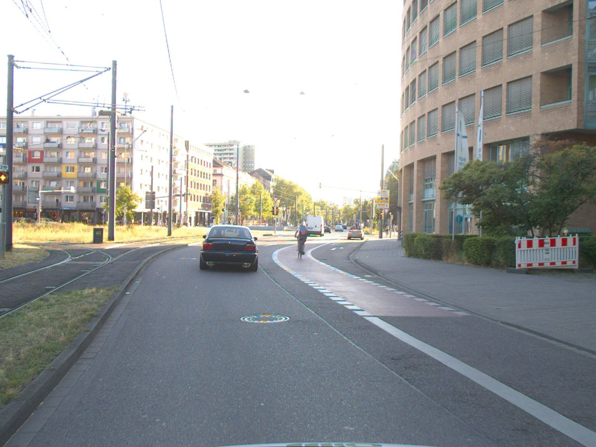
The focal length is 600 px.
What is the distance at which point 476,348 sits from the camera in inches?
289

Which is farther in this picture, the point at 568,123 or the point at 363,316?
the point at 568,123

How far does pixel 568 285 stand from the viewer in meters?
14.8

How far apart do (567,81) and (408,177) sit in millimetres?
21740

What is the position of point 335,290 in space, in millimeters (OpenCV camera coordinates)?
(837, 1424, 13436)

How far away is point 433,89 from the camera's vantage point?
48.0 meters

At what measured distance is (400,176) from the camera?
62708mm

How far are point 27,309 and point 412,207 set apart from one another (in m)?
49.2

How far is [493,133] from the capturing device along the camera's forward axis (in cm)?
3957

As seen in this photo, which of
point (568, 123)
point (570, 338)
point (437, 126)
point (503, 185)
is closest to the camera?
point (570, 338)

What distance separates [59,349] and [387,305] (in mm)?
6276

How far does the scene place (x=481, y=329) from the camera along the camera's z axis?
885 centimetres

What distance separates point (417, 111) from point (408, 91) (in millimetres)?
6067

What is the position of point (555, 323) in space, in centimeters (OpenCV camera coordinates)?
(398, 147, 927)

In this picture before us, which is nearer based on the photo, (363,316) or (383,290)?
(363,316)

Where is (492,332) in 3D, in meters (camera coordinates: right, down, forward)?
(2.78, 1.48, 8.57)

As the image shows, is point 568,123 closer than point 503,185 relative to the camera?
No

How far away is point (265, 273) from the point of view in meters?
18.1

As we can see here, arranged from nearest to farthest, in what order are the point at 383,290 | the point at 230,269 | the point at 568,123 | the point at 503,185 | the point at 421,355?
the point at 421,355 < the point at 383,290 < the point at 230,269 < the point at 503,185 < the point at 568,123

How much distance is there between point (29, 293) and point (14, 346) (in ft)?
18.0

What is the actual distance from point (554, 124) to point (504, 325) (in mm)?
28925

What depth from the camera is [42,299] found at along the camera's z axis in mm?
10690

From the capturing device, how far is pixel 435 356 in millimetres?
6879
